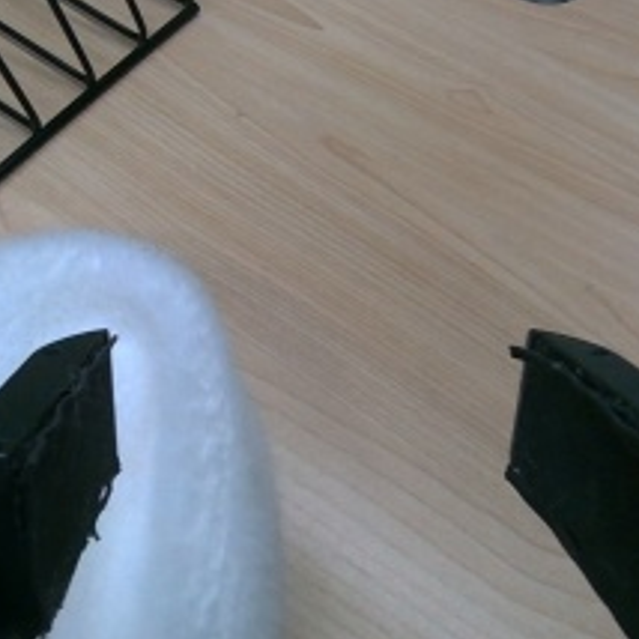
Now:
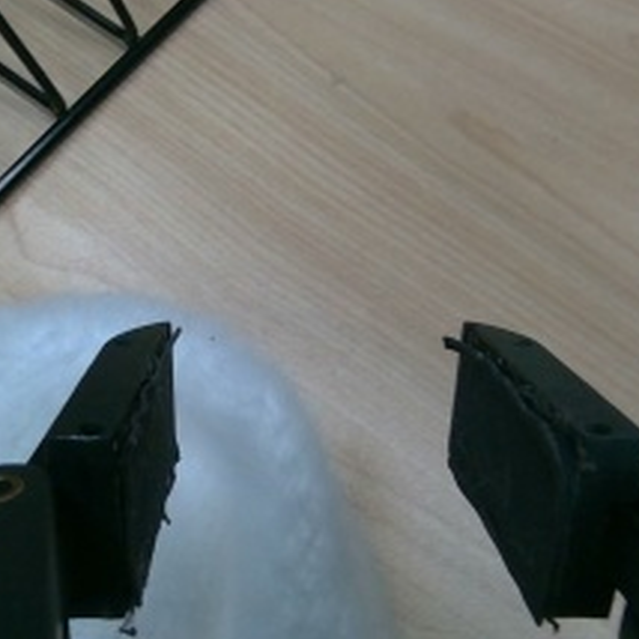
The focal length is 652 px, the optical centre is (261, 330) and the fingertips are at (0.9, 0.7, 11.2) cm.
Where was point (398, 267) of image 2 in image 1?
[282, 237]
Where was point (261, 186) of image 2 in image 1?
[183, 183]
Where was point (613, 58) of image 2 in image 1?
[435, 104]
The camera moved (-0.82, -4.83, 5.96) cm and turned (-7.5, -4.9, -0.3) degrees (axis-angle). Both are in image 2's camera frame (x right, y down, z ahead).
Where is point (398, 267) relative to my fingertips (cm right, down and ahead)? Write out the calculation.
In image 1: (282, 237)
Lens distortion: small
Corrected for the turn = (282, 237) rotated by (7.5, 4.9, 0.3) degrees = (340, 147)
Disparity in y = 147 - 267 = -120 px
Pixels from centre = 147 - 330 = -183 px
Depth = (focal length × move down - pixels from centre × move ahead) / disparity = (652 × (-4.83) - (-183) × 5.96) / (-120) = (-3149.16 - (-1090.68)) / (-120) = -2058.48 / (-120) = 17.2 cm
Right of the camera = (x - centre x) × depth / focal length = (398 - 261) × 17.2 / 652 = 3.6 cm
Down from the camera = (y - centre y) × depth / focal length = (267 - 330) × 17.2 / 652 = -1.7 cm
Offset = (right, down, depth) - fingertips = (3.6, -1.7, 17.2) - (0.9, 0.7, 11.2) = (2.7, -2.4, 6.0) cm
Would closing now pinch that exact spot? no
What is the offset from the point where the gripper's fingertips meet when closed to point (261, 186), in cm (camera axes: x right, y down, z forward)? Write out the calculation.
In image 1: (183, 183)
Lens distortion: small
Corrected for the turn = (183, 183) rotated by (7.5, 4.9, 0.3) degrees = (238, 91)
Disparity in y = 91 - 186 = -95 px
Pixels from centre = 91 - 330 = -239 px
Depth = (focal length × move down - pixels from centre × move ahead) / disparity = (652 × (-4.83) - (-239) × 5.96) / (-95) = (-3149.16 - (-1424.44)) / (-95) = -1724.72 / (-95) = 18.2 cm
Right of the camera = (x - centre x) × depth / focal length = (261 - 261) × 18.2 / 652 = 0.0 cm
Down from the camera = (y - centre y) × depth / focal length = (186 - 330) × 18.2 / 652 = -4.0 cm
Offset = (right, down, depth) - fingertips = (0.0, -4.0, 18.2) - (0.9, 0.7, 11.2) = (-0.9, -4.7, 7.0) cm
Would closing now pinch that exact spot? no
